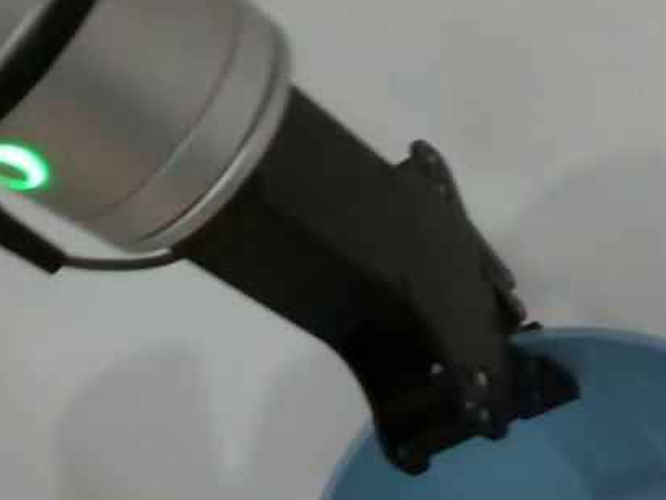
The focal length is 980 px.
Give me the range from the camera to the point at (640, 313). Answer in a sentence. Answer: It's 44 centimeters away.
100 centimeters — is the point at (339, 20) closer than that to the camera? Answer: Yes.
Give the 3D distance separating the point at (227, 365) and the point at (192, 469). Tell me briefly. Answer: About 5 centimeters apart.
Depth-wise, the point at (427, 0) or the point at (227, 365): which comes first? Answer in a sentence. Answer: That's the point at (227, 365).
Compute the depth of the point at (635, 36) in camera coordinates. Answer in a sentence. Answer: It's 51 centimeters away.
